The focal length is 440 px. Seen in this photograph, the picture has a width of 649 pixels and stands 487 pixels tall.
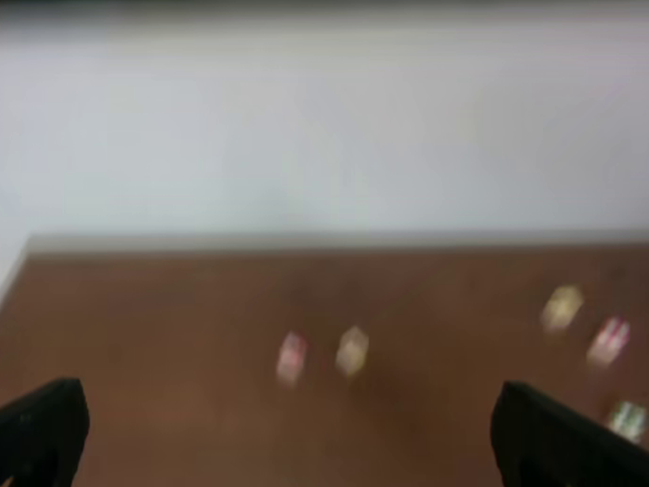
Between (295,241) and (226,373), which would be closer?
(226,373)

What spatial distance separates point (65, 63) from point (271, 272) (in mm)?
441

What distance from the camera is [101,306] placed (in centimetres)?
70.3

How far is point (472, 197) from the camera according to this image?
779 mm

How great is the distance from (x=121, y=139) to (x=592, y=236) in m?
0.816

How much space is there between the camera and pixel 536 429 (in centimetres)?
8.1

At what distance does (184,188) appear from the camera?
0.756 m

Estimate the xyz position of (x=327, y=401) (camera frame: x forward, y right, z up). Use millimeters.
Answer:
(608, 2, -217)

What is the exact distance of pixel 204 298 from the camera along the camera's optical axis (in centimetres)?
71.7

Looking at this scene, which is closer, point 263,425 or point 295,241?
point 263,425

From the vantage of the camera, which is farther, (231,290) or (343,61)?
(231,290)

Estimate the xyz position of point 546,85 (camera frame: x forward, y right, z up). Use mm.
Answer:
(635, 304, 219)

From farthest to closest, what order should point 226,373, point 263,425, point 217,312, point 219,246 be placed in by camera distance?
point 219,246
point 217,312
point 226,373
point 263,425

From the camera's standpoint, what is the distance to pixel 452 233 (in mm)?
812

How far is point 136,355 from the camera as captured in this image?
25.45 inches

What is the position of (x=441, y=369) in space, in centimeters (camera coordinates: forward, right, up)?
(64.3, 16.4, -17.9)

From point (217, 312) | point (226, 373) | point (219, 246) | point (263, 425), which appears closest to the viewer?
point (263, 425)

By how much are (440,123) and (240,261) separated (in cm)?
39.5

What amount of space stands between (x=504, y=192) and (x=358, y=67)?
0.340 meters

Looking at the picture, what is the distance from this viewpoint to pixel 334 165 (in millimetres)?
728

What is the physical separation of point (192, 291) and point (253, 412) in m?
0.235

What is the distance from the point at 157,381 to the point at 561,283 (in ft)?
2.124

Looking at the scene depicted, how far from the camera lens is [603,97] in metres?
0.651
